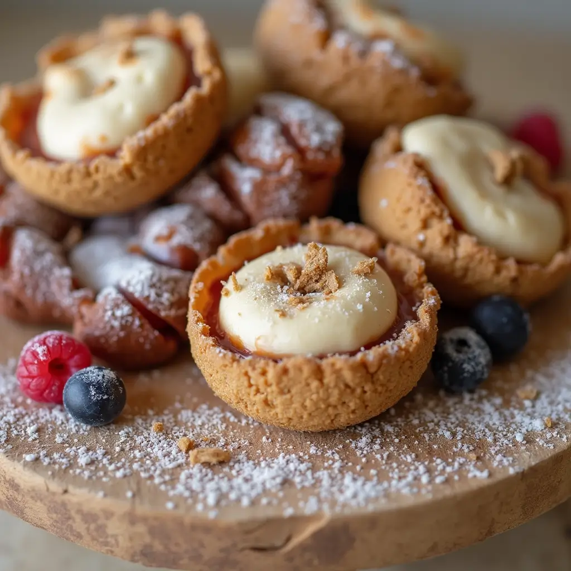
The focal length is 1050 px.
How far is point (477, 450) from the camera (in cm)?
23.5
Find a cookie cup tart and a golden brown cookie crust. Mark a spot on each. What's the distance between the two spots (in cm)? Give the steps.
Cookie cup tart: pixel (311, 323), depth: about 23.3 cm
Golden brown cookie crust: pixel (304, 374), depth: about 22.7 cm
Gap across the image: about 1.1 cm
Depth gap = 23.3 - 22.7 = 0.6 cm
Straight-line distance = sqrt(gap across the image^2 + depth gap^2) = sqrt(1.1^2 + 0.6^2) = 1.3 cm
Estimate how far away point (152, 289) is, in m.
0.26
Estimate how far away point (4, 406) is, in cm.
25.0
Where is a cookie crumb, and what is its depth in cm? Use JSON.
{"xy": [317, 272], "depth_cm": 24.4}
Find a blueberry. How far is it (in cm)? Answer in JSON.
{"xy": [460, 359], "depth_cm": 25.2}
